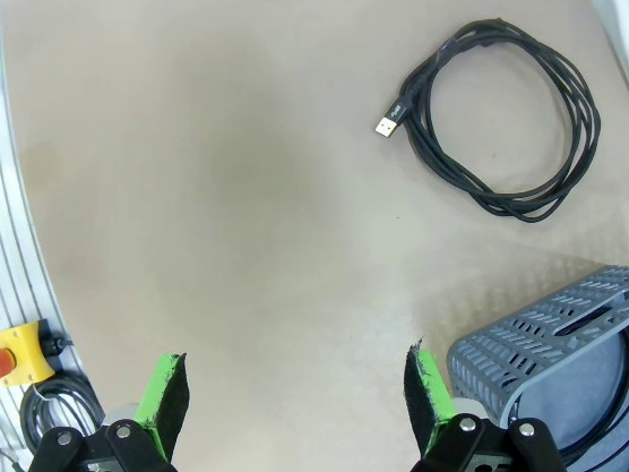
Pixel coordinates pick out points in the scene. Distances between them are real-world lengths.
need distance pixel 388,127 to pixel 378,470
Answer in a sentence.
The segment joining pixel 388,127 and pixel 378,470 has a length of 11.3 in.
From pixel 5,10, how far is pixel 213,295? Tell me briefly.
Straight-line distance, pixel 5,10 to pixel 213,295: 15.1 in.
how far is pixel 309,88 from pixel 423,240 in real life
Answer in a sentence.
Measured point to point, pixel 423,240 and pixel 309,88 are 5.9 in apart.
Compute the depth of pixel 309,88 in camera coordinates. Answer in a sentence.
Looking through the camera, pixel 309,88 is about 12.1 in away.
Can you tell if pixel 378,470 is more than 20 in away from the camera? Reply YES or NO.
NO.
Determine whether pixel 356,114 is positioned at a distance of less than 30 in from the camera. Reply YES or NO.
YES.
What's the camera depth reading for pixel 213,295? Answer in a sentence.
Pixel 213,295 lies at roughly 12.2 in from the camera.
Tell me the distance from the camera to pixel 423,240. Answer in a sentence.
Measured from the camera, pixel 423,240 is 12.3 in away.
